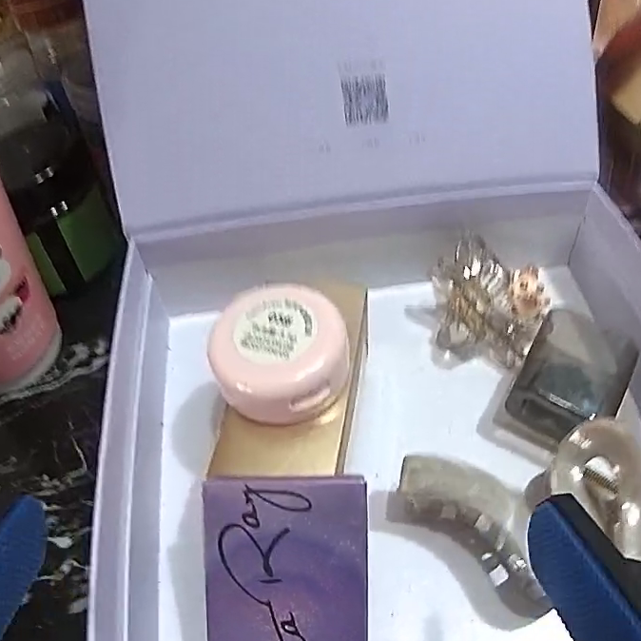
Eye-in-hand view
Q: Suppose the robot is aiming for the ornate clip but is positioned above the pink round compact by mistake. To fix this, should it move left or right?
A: Right
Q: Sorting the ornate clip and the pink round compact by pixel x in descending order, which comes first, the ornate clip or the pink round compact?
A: The ornate clip
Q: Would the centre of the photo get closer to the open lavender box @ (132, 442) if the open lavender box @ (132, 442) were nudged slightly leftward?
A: No
